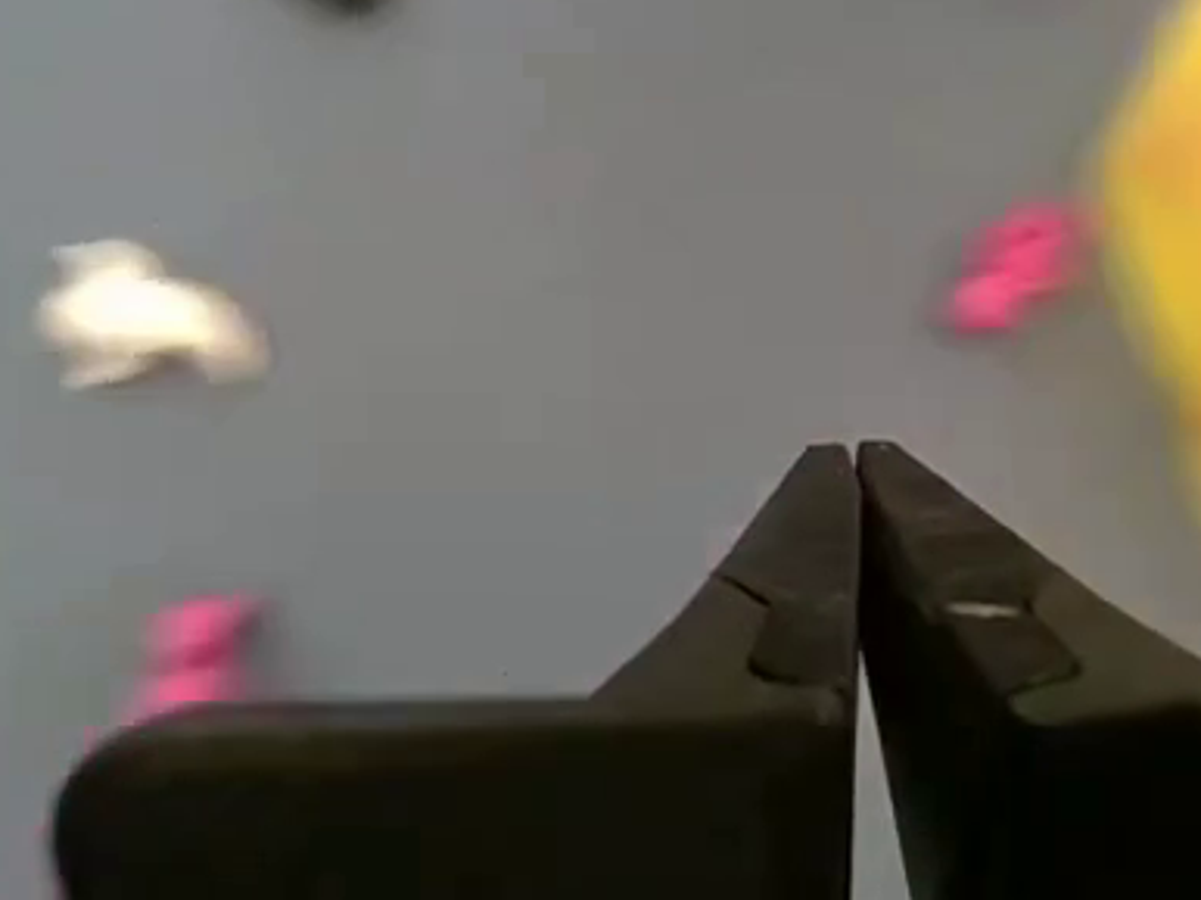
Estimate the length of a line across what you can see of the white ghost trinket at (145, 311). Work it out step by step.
Actual span ≈ 3.7 cm
Endpoints: (35, 317), (237, 307)
Span in pixels = √((237 - 35)² + (317 - 307)²) = 202 px
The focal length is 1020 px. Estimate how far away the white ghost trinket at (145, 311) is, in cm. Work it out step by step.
Depth = focal length × actual span / span in pixels = 1020 × 3.7 / 202 = 18.7 cm
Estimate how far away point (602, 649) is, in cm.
19.4
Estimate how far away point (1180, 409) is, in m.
0.222
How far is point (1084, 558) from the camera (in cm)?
21.2
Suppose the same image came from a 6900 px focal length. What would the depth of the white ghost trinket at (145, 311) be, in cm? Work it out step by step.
Depth = focal length × actual span / span in pixels = 6900 × 3.7 / 202 = 126.4 cm
